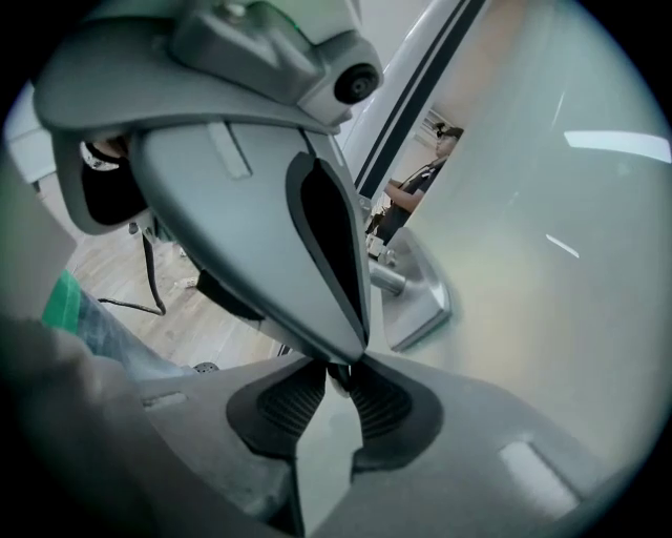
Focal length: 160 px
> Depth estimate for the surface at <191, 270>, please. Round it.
about 103cm
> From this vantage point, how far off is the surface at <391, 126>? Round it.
about 16cm
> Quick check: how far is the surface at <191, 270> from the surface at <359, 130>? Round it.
about 151cm
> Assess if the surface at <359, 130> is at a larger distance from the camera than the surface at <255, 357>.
no
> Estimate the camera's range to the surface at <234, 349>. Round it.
about 81cm
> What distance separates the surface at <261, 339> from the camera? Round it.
about 94cm
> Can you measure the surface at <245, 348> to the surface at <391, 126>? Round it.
about 116cm
